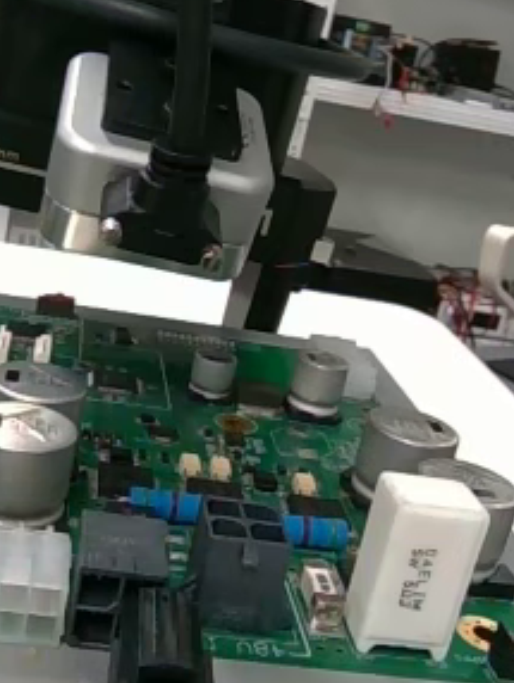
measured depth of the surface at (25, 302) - 25.2 cm
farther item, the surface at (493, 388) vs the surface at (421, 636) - the surface at (493, 388)
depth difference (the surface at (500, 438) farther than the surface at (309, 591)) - 51.9 cm
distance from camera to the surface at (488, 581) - 15.6 cm
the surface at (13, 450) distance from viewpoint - 14.1 cm
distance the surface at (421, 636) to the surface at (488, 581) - 2.4 cm
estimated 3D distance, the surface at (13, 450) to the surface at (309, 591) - 5.1 cm
